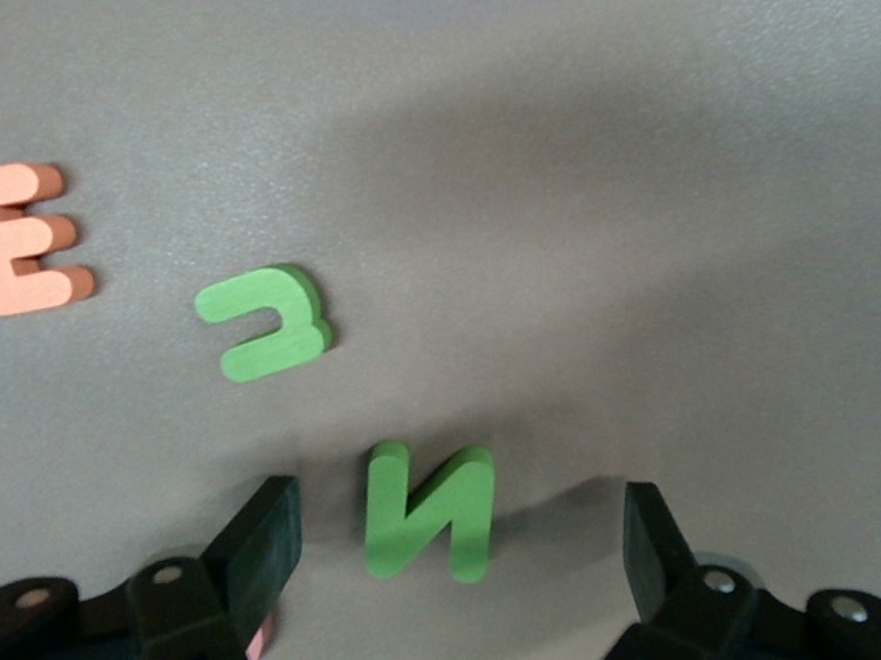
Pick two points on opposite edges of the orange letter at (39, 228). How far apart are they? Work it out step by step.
Actual span ~ 3.1 cm
Opposite edges: (39, 165), (39, 309)
Apparent span = 309 - 165 = 144 px
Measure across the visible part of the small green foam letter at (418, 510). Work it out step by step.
Actual span ~ 2.9 cm
Opposite edges: (366, 508), (490, 515)
Apparent span = sqrt((490 - 366)**2 + (515 - 508)**2) = 124 px
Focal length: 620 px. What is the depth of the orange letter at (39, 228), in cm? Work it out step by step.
Depth = focal length * actual span / apparent span = 620 * 3.1 / 144 = 13.3 cm
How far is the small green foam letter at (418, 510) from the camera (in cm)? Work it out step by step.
Depth = focal length * actual span / apparent span = 620 * 2.9 / 124 = 14.5 cm
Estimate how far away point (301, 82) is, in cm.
13.6
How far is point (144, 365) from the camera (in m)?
0.14
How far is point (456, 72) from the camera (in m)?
0.14
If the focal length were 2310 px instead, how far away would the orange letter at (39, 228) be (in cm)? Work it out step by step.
Depth = focal length * actual span / apparent span = 2310 * 3.1 / 144 = 49.7 cm
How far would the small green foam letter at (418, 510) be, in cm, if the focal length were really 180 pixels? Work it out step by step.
Depth = focal length * actual span / apparent span = 180 * 2.9 / 124 = 4.2 cm
